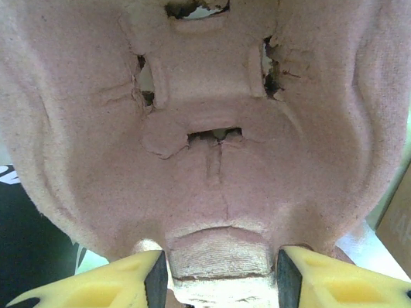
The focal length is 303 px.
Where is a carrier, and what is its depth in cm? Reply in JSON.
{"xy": [207, 89], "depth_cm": 11.9}
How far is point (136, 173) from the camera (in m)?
0.109
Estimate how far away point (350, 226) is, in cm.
8.6
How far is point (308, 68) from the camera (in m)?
0.093
